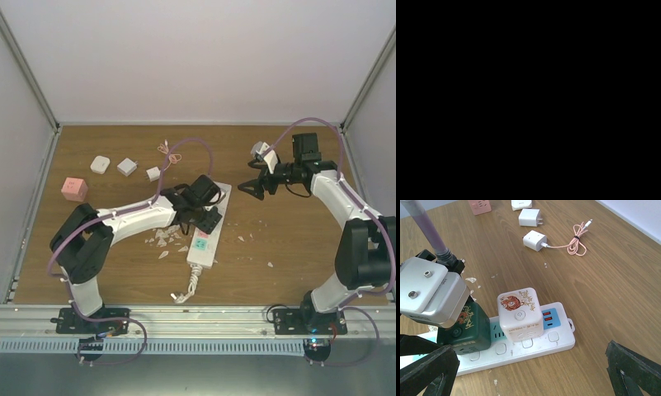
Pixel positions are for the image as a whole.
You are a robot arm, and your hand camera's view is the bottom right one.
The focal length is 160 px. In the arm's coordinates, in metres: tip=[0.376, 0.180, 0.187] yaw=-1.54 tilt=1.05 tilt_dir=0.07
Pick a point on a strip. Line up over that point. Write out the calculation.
Strip: pixel (534, 349)
Where the gripper would land: (541, 384)
Offset right in the picture: about -0.008 m
Offset up in the picture: about 0.045 m
Picture right, in the arm's axes = (cos(yaw), sin(yaw)) = (cos(-1.54), sin(-1.54)) = (0.031, -1.000)
Picture up, in the arm's axes = (-sin(yaw), cos(yaw)) = (1.000, 0.031)
Move = offset right * picture right + offset up * picture up = -0.008 * (0.031, -1.000) + 0.045 * (1.000, 0.031) = (0.045, 0.009) m
Goal = tip + move = (0.376, 0.180) + (0.045, 0.009) = (0.421, 0.189) m
Length of the move = sqrt(0.045^2 + 0.009^2) = 0.046 m
Lined up before the move (within 0.02 m)? 0.046 >= 0.02, so no
